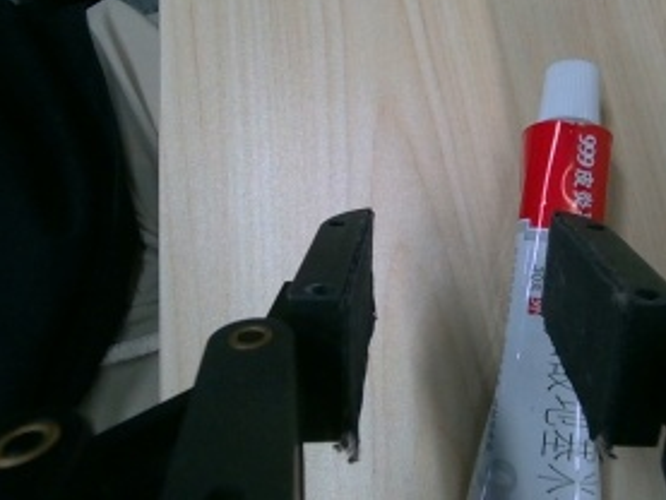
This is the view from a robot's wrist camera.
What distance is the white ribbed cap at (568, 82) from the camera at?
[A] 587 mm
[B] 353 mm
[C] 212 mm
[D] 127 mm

D

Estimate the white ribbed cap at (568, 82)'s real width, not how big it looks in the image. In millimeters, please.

13 mm

